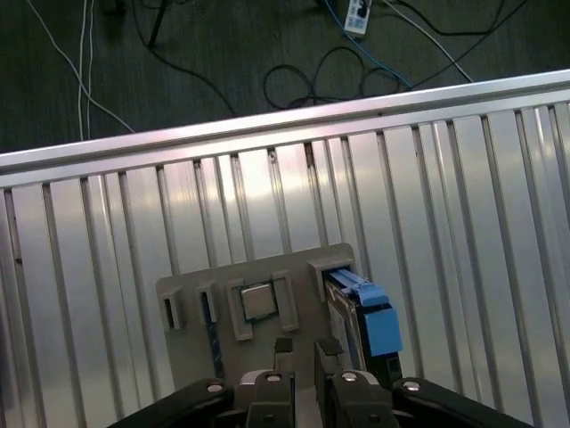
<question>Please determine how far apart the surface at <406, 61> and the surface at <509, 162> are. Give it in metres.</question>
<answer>1.016</answer>
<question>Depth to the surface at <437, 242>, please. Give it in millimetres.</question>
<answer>386</answer>
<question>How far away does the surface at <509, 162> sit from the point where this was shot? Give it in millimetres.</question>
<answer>390</answer>
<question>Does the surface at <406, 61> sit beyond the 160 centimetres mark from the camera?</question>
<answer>nope</answer>
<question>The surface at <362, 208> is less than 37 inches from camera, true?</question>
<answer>yep</answer>
